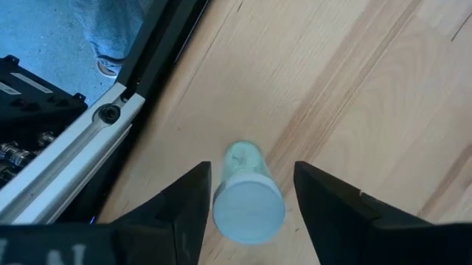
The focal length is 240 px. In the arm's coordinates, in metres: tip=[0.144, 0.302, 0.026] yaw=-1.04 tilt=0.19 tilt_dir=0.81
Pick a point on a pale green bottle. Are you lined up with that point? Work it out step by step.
Pale green bottle: pixel (243, 183)
Where the gripper would land: (257, 171)
Offset right in the image ≈ -0.006 m
Offset up in the image ≈ 0.005 m, after correcting for the viewing angle (in raw pixels, the point is below the landing spot)
Image right, in the arm's axes = (cos(yaw), sin(yaw)) = (cos(-1.04), sin(-1.04)) = (0.506, -0.862)
Image up, in the arm's axes = (-sin(yaw), cos(yaw)) = (0.862, 0.506)
Move = offset right × image right + offset up × image up = -0.006 × (0.506, -0.862) + 0.005 × (0.862, 0.506) = (0.001, 0.008) m
New position = tip + move = (0.144, 0.302) + (0.001, 0.008) = (0.145, 0.310) m
Length of the move = √(0.001² + 0.008²) = 0.008 m
Lined up (within 0.02 m)? 0.008 < 0.02, so yes
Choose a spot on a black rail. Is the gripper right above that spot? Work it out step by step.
Black rail: pixel (153, 51)
Where the gripper would land: (257, 171)
Offset right in the image ≈ -0.059 m
Offset up in the image ≈ 0.058 m
Image right, in the arm's axes = (cos(yaw), sin(yaw)) = (cos(-1.04), sin(-1.04)) = (0.506, -0.862)
Image up, in the arm's axes = (-sin(yaw), cos(yaw)) = (0.862, 0.506)
Move = offset right × image right + offset up × image up = -0.059 × (0.506, -0.862) + 0.058 × (0.862, 0.506) = (0.020, 0.080) m
New position = tip + move = (0.144, 0.302) + (0.020, 0.080) = (0.164, 0.382) m
Length of the move = √(0.020² + 0.080²) = 0.082 m
Lined up (within 0.02 m)? 0.082 ≥ 0.02, so no
